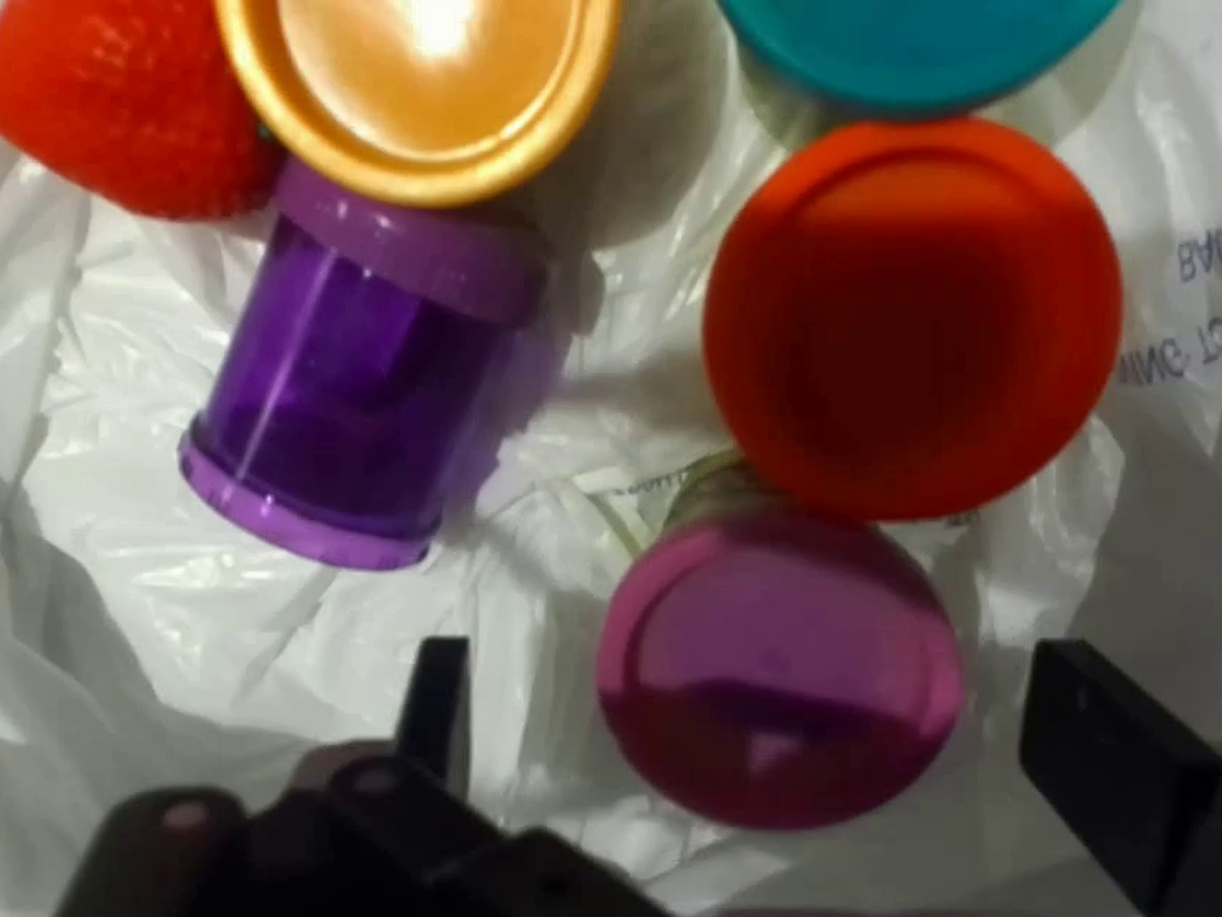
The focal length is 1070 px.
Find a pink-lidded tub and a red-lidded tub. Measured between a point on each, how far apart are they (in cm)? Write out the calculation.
Pink-lidded tub: pixel (779, 679), depth ≈ 16.0 cm
Red-lidded tub: pixel (912, 319), depth ≈ 14.2 cm
Difference across the image ≈ 5.2 cm
Depth difference = 16.0 - 14.2 = 1.8 cm
Straight-line distance = sqrt(difference across the image^2 + depth difference^2) = sqrt(5.2^2 + 1.8^2) = 5.5 cm
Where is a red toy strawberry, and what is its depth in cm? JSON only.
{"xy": [127, 111], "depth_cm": 15.4}
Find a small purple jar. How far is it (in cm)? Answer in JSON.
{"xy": [357, 395], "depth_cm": 16.6}
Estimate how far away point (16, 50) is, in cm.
15.8
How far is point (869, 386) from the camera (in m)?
0.14
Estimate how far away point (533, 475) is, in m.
0.20
